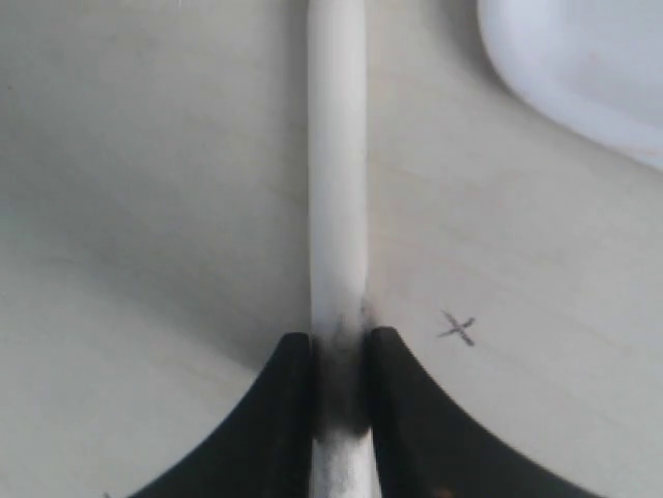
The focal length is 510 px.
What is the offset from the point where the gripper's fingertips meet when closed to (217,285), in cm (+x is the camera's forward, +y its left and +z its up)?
(0.9, 3.0, 1.9)

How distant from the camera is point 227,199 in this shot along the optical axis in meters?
0.128

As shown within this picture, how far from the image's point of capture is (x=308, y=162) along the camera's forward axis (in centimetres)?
12.3

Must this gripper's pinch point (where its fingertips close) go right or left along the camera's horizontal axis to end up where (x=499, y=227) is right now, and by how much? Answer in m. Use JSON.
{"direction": "right", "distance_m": 0.037}

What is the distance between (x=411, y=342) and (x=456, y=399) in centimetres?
1.6

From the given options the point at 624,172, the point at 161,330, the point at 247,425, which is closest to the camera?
the point at 247,425

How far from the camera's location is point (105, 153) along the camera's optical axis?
0.134m

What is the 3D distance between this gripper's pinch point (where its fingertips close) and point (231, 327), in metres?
0.029

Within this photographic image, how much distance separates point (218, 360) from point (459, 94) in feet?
0.285

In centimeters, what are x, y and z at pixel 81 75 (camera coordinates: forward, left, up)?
(13.4, 6.5, 4.0)

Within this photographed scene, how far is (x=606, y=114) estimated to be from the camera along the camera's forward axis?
10.7 cm

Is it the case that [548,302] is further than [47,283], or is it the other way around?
[47,283]

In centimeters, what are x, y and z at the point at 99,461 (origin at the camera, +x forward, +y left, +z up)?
(13.8, 6.1, -6.2)

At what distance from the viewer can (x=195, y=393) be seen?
5.18 inches

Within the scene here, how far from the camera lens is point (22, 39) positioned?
0.137 meters

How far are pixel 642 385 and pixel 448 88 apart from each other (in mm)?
77

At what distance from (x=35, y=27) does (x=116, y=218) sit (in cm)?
5.5

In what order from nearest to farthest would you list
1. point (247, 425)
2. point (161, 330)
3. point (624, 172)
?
point (247, 425) → point (624, 172) → point (161, 330)

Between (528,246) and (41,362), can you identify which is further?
(41,362)

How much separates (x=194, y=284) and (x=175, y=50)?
0.194 feet

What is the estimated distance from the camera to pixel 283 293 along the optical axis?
0.413ft

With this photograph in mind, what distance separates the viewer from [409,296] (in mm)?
120

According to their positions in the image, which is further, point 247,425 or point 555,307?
point 555,307

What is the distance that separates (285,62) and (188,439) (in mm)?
98

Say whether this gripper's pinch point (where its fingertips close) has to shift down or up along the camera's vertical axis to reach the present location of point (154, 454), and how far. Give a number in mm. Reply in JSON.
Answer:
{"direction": "down", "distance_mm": 25}

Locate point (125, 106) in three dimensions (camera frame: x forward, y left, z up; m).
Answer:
(0.132, 0.052, 0.031)

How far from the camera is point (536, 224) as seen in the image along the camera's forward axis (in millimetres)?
114
